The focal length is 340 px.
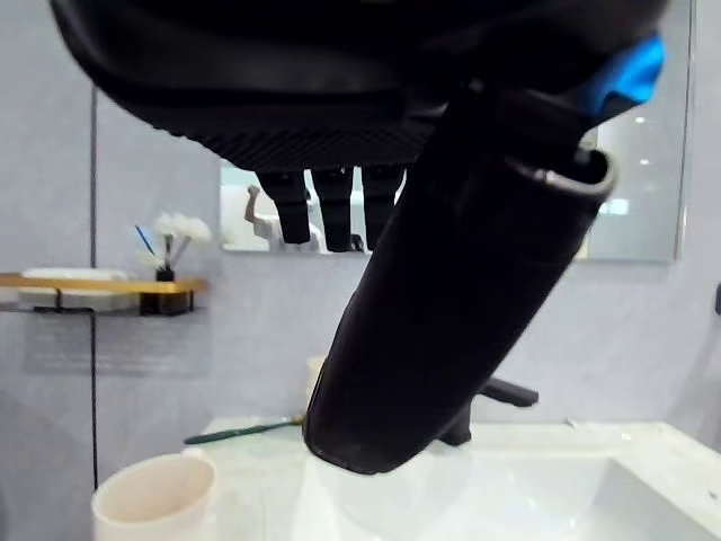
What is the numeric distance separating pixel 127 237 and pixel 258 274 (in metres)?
0.213

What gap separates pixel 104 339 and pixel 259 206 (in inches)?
13.28

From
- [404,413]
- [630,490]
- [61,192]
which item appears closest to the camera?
[404,413]

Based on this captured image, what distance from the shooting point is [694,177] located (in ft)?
1.934

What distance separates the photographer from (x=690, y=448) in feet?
1.716

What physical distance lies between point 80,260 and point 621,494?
0.865 m

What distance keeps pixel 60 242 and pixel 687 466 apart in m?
0.998

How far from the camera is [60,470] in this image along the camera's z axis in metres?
0.577

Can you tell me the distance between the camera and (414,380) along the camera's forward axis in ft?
0.200

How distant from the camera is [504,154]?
0.145ft

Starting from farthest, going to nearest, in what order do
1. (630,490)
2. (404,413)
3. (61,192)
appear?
(61,192)
(630,490)
(404,413)

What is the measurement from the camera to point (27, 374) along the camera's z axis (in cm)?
56.2

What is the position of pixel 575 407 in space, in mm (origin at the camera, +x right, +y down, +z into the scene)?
(352, 217, 607)

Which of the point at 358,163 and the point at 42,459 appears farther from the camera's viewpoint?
the point at 42,459

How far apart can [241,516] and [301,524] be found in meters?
0.062

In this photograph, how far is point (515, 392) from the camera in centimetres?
44.7

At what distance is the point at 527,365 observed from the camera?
59.8cm

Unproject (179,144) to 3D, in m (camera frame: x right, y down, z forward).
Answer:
(-0.313, -0.223, 0.539)

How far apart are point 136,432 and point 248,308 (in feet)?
0.936

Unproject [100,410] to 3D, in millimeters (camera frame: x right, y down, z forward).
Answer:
(-464, 210, 570)

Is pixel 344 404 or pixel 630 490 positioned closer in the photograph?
pixel 344 404

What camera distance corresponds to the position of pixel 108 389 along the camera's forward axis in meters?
0.567

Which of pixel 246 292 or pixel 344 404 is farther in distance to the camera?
pixel 246 292
